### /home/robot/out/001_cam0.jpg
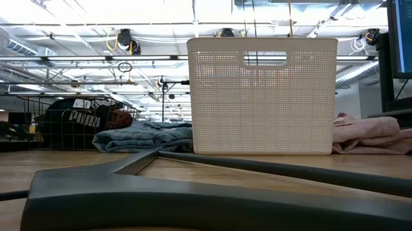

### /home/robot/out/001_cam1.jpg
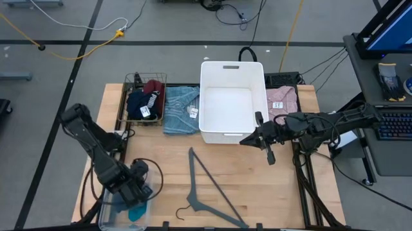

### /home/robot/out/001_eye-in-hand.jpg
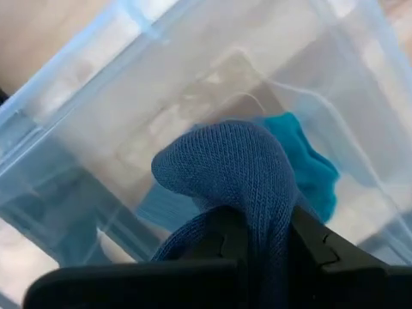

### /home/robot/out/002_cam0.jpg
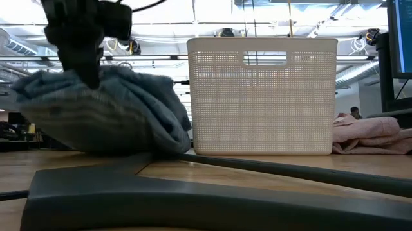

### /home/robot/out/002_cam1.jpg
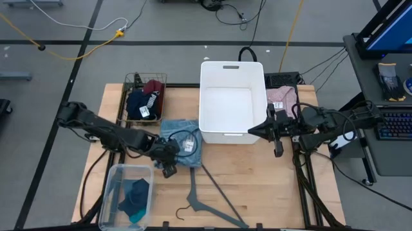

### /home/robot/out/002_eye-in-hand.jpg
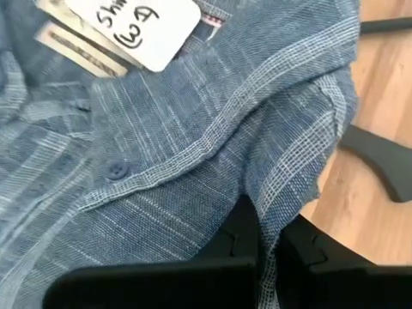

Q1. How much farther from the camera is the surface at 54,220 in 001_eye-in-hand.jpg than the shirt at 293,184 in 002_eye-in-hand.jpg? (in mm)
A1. 200

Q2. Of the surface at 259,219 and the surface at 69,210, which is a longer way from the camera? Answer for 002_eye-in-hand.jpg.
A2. surface at 69,210

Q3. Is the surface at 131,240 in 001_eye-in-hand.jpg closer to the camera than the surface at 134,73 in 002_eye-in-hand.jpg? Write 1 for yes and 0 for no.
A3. 0

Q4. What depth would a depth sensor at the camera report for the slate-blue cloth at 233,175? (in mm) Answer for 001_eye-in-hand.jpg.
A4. 89

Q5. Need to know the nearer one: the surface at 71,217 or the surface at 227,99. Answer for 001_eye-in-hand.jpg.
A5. surface at 227,99

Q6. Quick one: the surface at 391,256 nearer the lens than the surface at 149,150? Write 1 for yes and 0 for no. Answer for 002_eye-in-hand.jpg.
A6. 0

